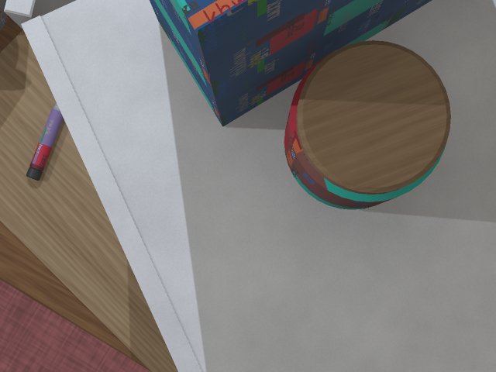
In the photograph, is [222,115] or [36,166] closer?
[222,115]

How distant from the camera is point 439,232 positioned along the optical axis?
499 mm

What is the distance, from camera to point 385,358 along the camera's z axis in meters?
0.495

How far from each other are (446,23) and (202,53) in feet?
0.732

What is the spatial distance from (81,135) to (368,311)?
0.164 meters

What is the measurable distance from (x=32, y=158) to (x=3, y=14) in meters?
0.135

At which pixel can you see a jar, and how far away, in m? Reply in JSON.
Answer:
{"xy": [366, 125], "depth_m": 0.399}

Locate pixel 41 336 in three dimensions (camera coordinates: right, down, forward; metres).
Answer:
(-0.328, 0.240, 1.632)

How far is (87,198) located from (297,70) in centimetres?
51.6

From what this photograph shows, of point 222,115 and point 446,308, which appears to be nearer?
point 222,115

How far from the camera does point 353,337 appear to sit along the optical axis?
0.496 metres

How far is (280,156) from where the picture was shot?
502 millimetres

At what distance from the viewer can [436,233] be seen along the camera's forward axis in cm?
49.9

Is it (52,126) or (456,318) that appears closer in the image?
(456,318)

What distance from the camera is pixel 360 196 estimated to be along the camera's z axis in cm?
41.6

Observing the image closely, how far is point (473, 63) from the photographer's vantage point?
1.653ft

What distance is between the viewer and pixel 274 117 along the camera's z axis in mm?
503

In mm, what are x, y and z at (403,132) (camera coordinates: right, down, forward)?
(60, -21, 399)
